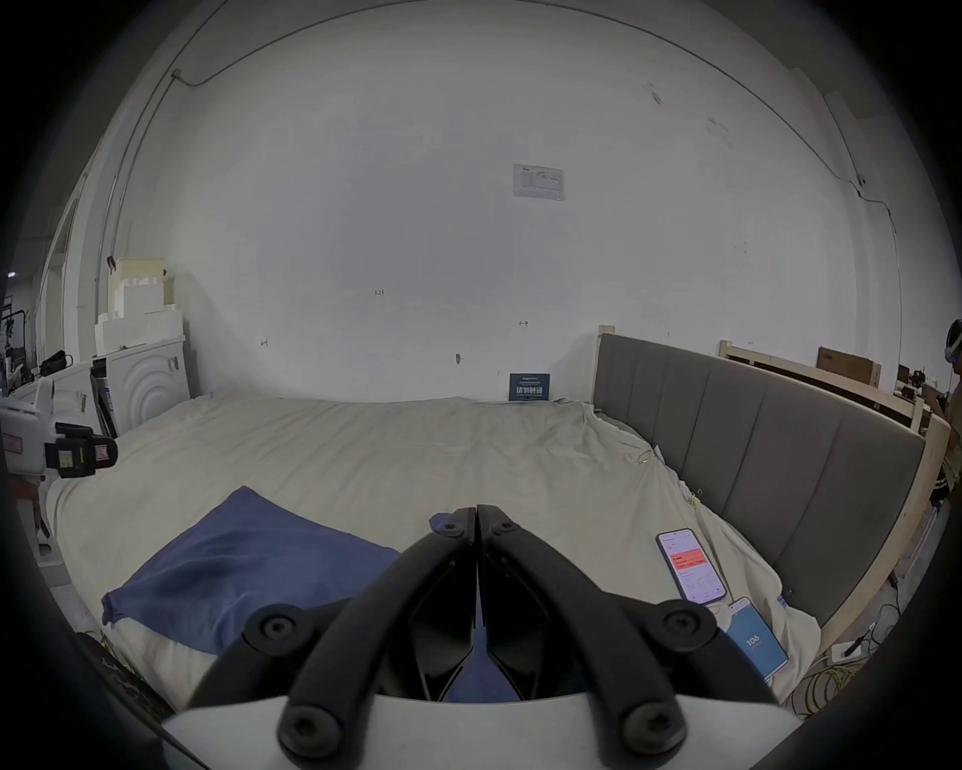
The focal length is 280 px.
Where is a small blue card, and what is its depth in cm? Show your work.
Pixel: (526, 386)
Edge pixels: (509, 387), (548, 387)
Span in pixels = 548 - 509 = 39 px
Real span: about 17.5 cm
Distance = focal length * real span / span in pixels = 280 * 17.5 / 39 = 125.6 cm
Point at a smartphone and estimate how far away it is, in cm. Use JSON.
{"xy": [696, 562], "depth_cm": 31.9}
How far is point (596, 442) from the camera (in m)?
0.750
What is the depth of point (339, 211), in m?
1.009
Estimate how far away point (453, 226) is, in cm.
105.6
